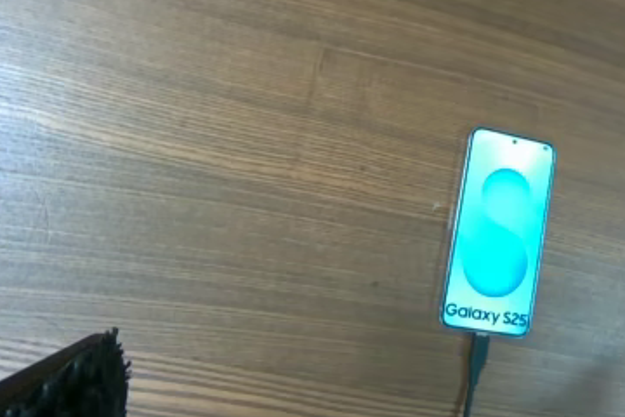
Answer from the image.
If you stood where the camera is, facing the same way, which way, left or right, would you turn your head to look straight at the phone?
=> right
If you cut the photo in half but wanted to keep the phone, which half would you throw away, right or left?
=> left
